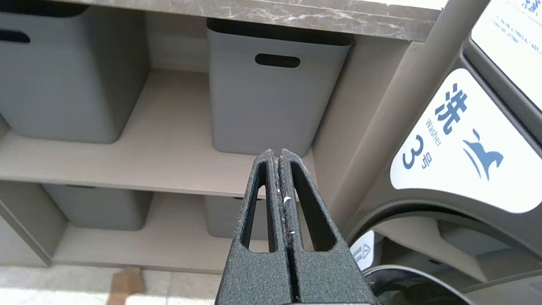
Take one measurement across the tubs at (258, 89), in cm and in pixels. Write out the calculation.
Actual size: about 23.7 cm
Opposite edges: (209, 84), (331, 97)
Size in the image = sqrt((331 - 209)^2 + (97 - 84)^2) = 123 px
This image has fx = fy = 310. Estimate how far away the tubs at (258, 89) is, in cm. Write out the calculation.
Distance from the camera = focal length * actual size / size in the image = 310 * 23.7 / 123 = 59.7 cm
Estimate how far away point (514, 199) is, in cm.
22.0
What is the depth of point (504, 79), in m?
0.230
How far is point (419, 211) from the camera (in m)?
0.332
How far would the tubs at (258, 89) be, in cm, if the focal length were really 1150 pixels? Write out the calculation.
Distance from the camera = focal length * actual size / size in the image = 1150 * 23.7 / 123 = 221.6 cm
